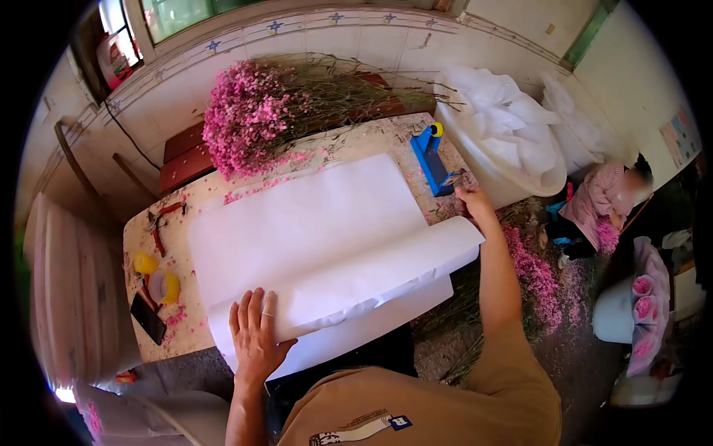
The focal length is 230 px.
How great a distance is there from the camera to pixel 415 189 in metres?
0.62

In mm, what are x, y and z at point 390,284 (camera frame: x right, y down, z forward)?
(50, 100, 424)

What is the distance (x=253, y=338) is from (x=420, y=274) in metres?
0.34

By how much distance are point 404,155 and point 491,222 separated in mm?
341

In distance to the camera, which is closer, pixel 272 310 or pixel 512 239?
pixel 272 310

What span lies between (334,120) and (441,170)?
35.9 centimetres

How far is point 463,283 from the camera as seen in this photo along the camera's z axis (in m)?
1.11

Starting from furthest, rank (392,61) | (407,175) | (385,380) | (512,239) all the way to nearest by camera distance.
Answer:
(512,239), (392,61), (407,175), (385,380)

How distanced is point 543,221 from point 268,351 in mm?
2080

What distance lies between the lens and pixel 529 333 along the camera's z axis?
3.270 feet

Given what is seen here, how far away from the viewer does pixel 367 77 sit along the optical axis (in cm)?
82.0

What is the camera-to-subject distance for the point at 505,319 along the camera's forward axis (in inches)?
13.10

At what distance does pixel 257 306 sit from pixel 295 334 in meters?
0.09

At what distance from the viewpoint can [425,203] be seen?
61.5 centimetres

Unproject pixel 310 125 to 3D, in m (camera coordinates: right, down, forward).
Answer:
(-0.167, -0.332, 0.645)

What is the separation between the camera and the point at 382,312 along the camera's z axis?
474mm

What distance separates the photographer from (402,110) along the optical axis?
0.73 metres

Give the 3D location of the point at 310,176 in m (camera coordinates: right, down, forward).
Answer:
(-0.141, -0.145, 0.580)

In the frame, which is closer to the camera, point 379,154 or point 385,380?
point 385,380

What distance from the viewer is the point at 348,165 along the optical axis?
0.61 meters

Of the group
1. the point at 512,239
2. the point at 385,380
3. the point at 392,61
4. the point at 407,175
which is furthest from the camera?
the point at 512,239

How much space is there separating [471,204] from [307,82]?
569 mm

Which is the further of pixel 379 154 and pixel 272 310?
pixel 379 154
